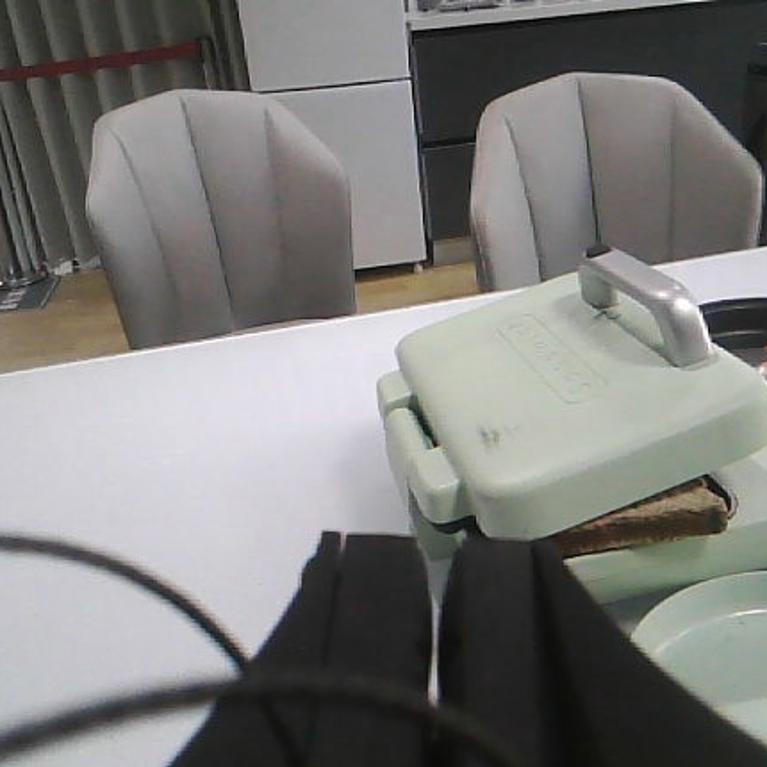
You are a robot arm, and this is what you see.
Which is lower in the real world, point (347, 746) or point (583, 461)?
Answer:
point (583, 461)
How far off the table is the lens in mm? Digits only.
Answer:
332
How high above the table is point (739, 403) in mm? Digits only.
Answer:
126
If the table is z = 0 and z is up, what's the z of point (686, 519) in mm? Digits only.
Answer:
77
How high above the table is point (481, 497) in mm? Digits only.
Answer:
94
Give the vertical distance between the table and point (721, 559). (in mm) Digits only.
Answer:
40
